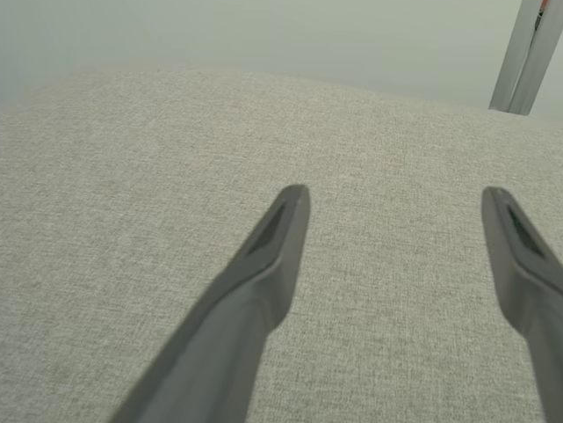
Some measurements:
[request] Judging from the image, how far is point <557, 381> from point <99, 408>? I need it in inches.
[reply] 7.0 inches
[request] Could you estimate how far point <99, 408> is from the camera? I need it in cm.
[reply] 19.0 centimetres
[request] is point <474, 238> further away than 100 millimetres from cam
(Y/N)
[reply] Y
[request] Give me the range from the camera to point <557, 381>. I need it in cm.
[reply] 6.0 centimetres
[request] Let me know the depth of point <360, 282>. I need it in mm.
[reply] 225 millimetres
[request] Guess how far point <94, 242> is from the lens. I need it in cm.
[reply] 25.4 centimetres
